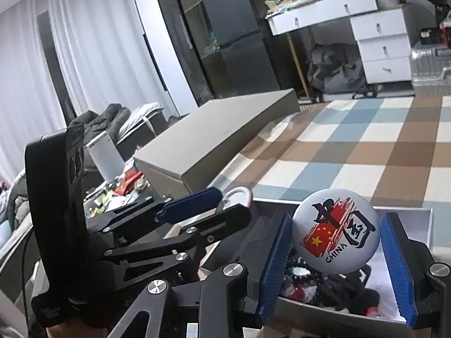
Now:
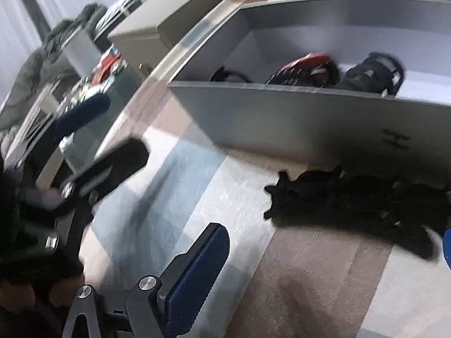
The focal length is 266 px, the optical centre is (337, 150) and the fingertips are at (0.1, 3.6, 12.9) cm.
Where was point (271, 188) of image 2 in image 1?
out of view
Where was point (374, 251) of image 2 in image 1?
out of view
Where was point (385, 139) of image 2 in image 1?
[350, 328]
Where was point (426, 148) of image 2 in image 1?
[376, 333]
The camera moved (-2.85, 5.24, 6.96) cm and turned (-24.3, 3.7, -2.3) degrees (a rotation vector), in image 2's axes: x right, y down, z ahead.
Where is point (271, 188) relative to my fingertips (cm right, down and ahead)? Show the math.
Match in image 1: out of view, so can't triangulate
Estimated depth ~ 14.0 cm
Right of the camera ~ -3.6 cm
Down from the camera ~ 2.1 cm
Offset = (right, down, depth) - fingertips = (-3.6, 2.1, 14.0) - (0.1, 3.6, 12.9) = (-3.7, -1.5, 1.1) cm
Between the fingers? maybe
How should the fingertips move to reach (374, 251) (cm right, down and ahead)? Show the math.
Match in image 1: out of view, so can't triangulate
Estimated depth ~ 12.6 cm
Right of the camera ~ 1.9 cm
Down from the camera ~ 5.1 cm
Offset = (right, down, depth) - fingertips = (1.9, 5.1, 12.6) - (0.1, 3.6, 12.9) = (1.8, 1.5, -0.3) cm
Between the fingers? maybe
